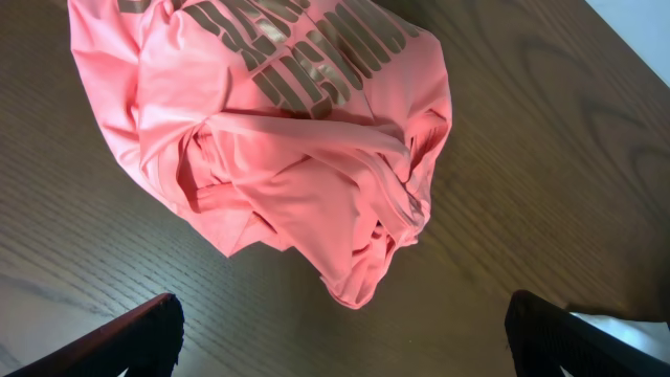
Query: Which has more distance from the camera: the spot at [598, 175] or the spot at [177, 191]?
Result: the spot at [598, 175]
Query: For this image, is the spot at [520, 347] less than 20 centimetres away from the camera?
Result: yep
Query: What is the depth value of the spot at [274, 265], in centimeters?
Result: 30.1 centimetres
Query: Can you tell me whether the spot at [530, 274] or the spot at [176, 257] is closer to the camera?
Result: the spot at [176, 257]
Query: distance camera the spot at [651, 268]
[centimeters]
Result: 42.3 centimetres
